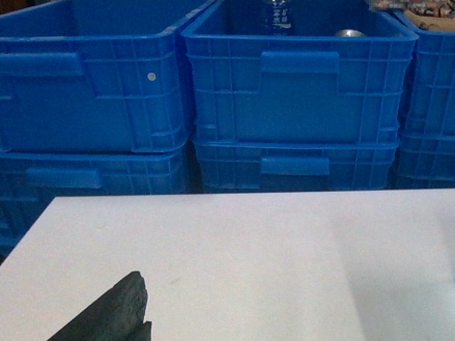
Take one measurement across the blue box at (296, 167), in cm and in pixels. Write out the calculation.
Real span ~ 29.3 cm
Edge pixels: (200, 166), (388, 169)
Apparent span = sqrt((388 - 200)**2 + (169 - 166)**2) = 188 px
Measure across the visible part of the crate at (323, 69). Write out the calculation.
Real span ~ 29.2 cm
Edge pixels: (193, 69), (405, 69)
Apparent span = 405 - 193 = 212 px
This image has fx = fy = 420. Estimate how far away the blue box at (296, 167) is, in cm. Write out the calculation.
Distance from the camera = focal length * real span / apparent span = 420 * 29.3 / 188 = 65.5 cm
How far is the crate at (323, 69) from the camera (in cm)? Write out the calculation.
Distance from the camera = focal length * real span / apparent span = 420 * 29.2 / 212 = 57.8 cm
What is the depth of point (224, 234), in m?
0.521
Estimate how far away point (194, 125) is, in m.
0.641
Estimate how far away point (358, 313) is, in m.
0.410
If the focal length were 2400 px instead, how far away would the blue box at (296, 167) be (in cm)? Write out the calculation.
Distance from the camera = focal length * real span / apparent span = 2400 * 29.3 / 188 = 374.0 cm
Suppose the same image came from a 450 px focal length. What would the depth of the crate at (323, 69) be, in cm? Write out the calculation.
Distance from the camera = focal length * real span / apparent span = 450 * 29.2 / 212 = 62.0 cm
